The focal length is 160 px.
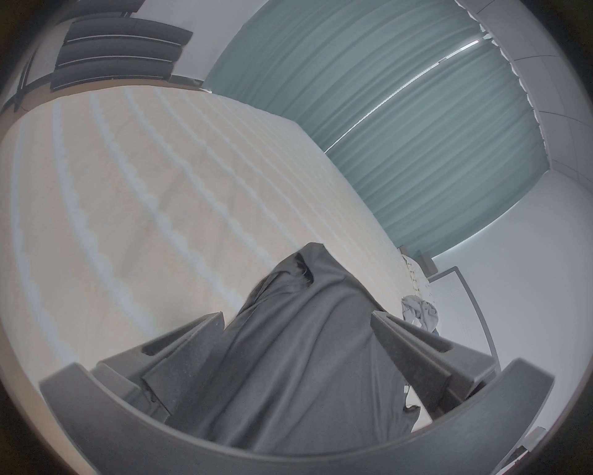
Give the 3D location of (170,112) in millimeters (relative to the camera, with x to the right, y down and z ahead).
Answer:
(-248, -249, 215)

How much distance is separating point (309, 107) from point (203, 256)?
5.224 feet

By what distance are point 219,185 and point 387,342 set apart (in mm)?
267

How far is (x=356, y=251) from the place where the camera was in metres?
0.489

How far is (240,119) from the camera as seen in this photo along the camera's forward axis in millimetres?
413

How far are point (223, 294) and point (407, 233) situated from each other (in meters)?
1.869

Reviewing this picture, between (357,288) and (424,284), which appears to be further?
(424,284)

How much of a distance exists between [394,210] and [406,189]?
0.243 m

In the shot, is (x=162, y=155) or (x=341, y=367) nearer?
(x=162, y=155)

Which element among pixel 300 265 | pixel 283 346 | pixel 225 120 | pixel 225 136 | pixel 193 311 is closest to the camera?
pixel 193 311

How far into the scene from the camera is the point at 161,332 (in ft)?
0.318

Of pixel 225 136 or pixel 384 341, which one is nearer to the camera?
pixel 384 341

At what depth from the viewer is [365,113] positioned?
3.557 ft

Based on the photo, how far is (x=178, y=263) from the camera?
0.137 meters

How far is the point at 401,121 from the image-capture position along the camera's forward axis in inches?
40.00

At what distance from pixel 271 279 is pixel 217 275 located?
69 millimetres

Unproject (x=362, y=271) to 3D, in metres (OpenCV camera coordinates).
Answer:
(0.196, 0.101, 0.442)

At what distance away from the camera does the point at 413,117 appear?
0.957 m

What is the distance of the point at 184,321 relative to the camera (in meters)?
0.115

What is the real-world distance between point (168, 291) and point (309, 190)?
0.426 meters

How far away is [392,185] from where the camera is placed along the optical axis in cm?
132.9

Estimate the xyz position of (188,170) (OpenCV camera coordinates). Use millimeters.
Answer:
(-155, -96, 195)

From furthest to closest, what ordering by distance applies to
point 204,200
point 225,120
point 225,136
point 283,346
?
1. point 225,120
2. point 225,136
3. point 204,200
4. point 283,346
